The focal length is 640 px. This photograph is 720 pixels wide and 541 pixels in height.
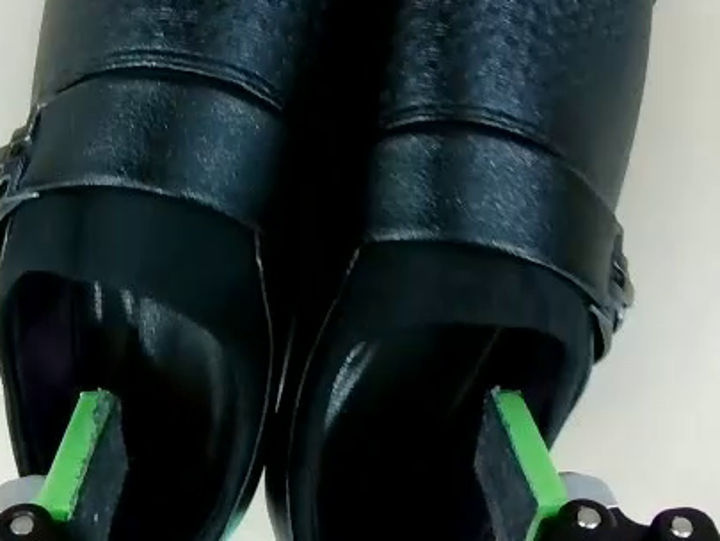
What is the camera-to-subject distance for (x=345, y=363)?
0.12 meters

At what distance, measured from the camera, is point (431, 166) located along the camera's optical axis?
11.8cm

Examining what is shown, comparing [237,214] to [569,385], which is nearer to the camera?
[237,214]

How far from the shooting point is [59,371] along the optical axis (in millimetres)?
118

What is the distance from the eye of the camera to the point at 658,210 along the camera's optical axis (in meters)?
0.21

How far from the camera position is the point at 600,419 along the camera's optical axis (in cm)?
24.3

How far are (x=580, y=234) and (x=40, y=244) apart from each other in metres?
0.10

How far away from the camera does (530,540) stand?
0.322 feet

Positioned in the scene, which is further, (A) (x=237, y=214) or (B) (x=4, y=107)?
(B) (x=4, y=107)

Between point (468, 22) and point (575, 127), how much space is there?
0.03 meters

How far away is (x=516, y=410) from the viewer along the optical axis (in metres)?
0.13

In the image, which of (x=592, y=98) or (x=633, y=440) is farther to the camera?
(x=633, y=440)

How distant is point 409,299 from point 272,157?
36 millimetres

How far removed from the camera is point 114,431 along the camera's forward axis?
0.391ft

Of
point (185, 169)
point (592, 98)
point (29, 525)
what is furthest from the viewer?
point (592, 98)

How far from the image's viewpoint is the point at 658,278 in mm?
219

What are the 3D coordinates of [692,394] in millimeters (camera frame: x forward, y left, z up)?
(241, -139, -52)

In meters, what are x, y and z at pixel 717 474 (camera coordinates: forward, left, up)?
(0.262, -0.170, -0.097)

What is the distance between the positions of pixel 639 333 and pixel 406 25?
0.16 metres

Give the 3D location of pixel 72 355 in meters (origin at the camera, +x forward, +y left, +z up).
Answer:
(0.120, 0.057, -0.018)

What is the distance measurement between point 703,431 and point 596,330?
0.533 ft

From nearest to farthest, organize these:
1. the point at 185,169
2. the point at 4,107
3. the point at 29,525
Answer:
the point at 29,525
the point at 185,169
the point at 4,107

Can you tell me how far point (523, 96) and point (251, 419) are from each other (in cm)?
8.4
